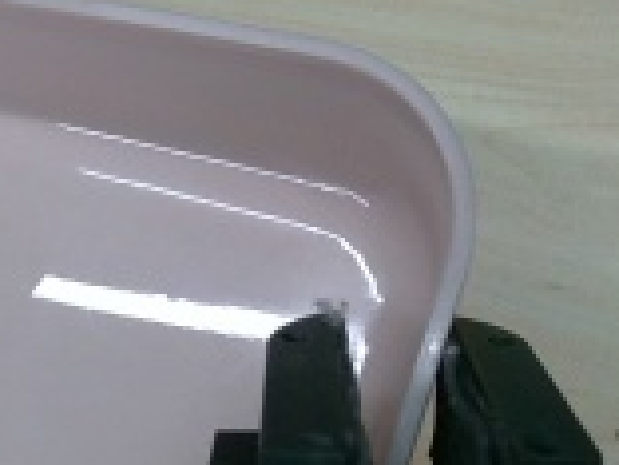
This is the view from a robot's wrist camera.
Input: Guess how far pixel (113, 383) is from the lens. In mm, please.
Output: around 166 mm
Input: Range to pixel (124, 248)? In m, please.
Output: around 0.175 m
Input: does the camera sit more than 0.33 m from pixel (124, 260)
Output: no
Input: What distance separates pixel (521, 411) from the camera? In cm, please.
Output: around 8.1 cm
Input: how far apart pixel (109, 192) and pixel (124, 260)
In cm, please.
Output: around 1.6 cm
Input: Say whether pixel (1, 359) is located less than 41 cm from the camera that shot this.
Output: yes
